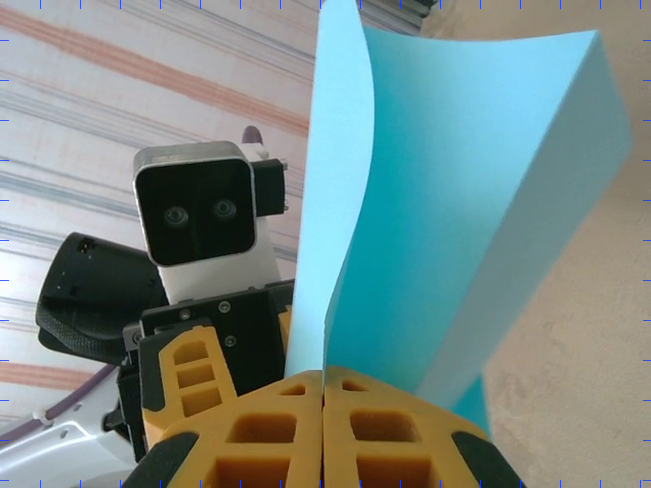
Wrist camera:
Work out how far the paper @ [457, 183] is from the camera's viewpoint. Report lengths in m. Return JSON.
{"value_m": 0.099}
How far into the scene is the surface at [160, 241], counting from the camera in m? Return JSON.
{"value_m": 0.157}
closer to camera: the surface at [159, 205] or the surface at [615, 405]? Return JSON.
{"value": "surface at [159, 205]"}
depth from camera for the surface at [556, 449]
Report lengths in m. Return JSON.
{"value_m": 0.279}
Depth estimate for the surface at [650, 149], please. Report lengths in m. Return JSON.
{"value_m": 0.272}
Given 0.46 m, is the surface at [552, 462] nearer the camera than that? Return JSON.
{"value": true}
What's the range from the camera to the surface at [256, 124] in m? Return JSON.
{"value_m": 0.665}
